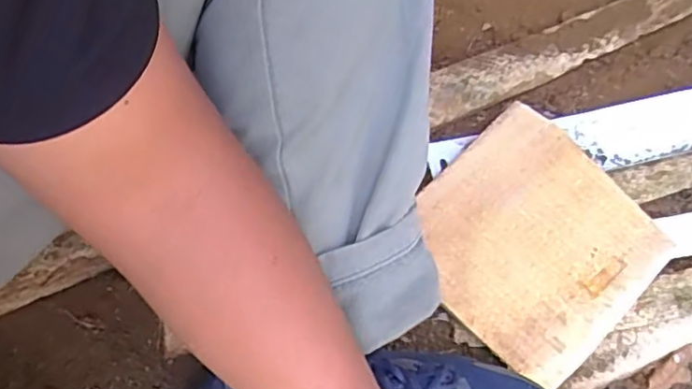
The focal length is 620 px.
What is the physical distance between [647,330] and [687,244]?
0.304 ft

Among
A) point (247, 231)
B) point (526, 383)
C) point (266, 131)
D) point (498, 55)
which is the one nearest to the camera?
point (247, 231)

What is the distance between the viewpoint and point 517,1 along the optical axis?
63.7cm

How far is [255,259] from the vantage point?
11.54 inches

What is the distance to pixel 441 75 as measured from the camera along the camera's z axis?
60.2 cm

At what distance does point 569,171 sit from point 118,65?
1.420 ft

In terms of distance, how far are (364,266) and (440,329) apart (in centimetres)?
19.0

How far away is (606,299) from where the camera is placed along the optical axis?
522 mm

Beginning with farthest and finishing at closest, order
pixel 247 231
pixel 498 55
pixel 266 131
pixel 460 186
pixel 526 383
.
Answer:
pixel 498 55 > pixel 460 186 > pixel 526 383 > pixel 266 131 > pixel 247 231

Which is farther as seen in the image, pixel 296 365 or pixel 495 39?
pixel 495 39

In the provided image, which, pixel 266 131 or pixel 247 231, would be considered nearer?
pixel 247 231

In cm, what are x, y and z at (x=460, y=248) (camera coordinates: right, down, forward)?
(9.7, 4.6, 52.8)

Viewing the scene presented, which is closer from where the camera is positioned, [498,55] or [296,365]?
[296,365]

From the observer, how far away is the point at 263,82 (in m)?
0.32

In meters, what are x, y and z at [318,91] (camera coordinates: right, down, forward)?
(-0.015, -0.056, 0.335)

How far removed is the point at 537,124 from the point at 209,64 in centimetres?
34.0

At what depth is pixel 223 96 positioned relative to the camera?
0.33 m

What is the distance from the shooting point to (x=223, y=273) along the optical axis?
29.2 cm

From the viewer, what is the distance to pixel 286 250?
12.19 inches

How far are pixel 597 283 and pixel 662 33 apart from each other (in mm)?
282

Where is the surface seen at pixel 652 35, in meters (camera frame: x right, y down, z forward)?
(0.309, -0.161, 0.632)

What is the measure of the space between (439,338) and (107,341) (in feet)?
0.91

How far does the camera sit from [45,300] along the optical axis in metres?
0.50
